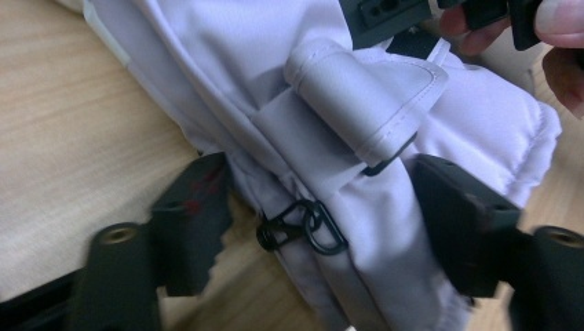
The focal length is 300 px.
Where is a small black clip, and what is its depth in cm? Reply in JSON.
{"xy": [276, 232], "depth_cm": 8.6}
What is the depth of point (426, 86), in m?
0.080
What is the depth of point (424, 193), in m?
0.088
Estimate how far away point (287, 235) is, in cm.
8.5
